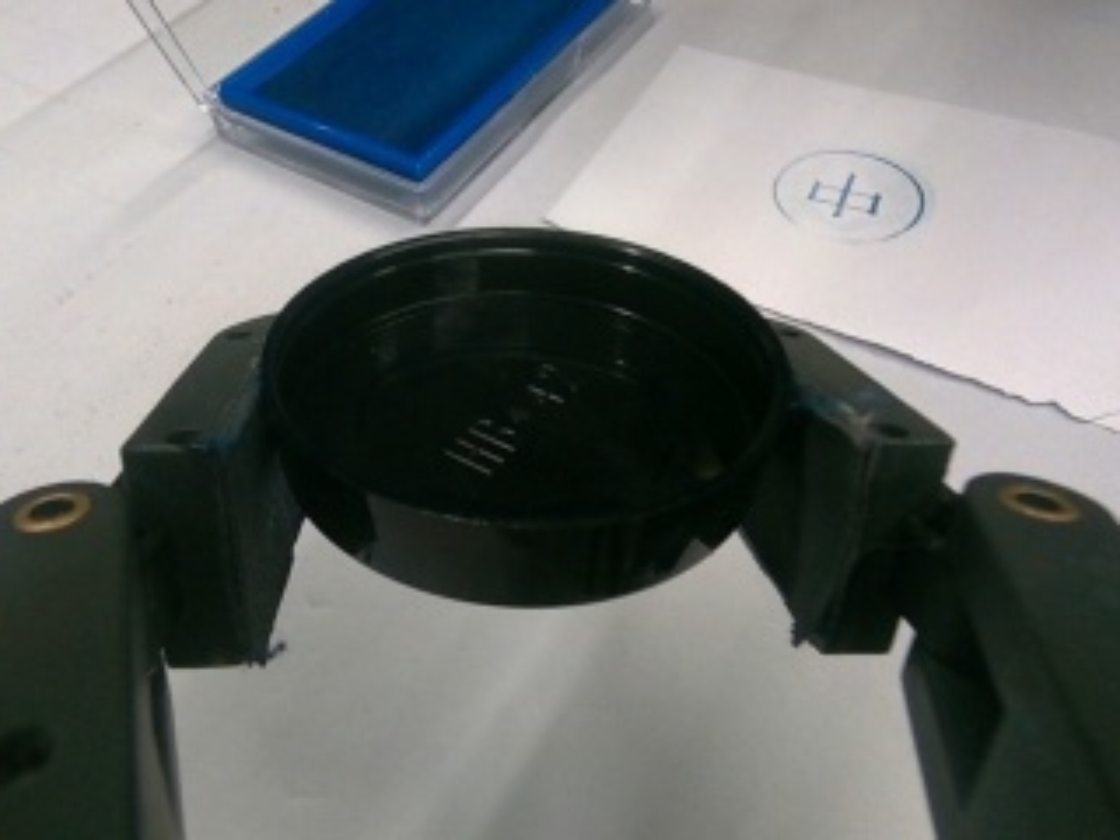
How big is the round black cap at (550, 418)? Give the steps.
True size ≈ 6.0 cm
Edge pixels: (264, 418), (789, 418)
Apparent size = 789 - 264 = 525 px
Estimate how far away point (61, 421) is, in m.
0.189
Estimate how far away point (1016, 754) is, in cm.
5.8
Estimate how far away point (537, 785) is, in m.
0.134
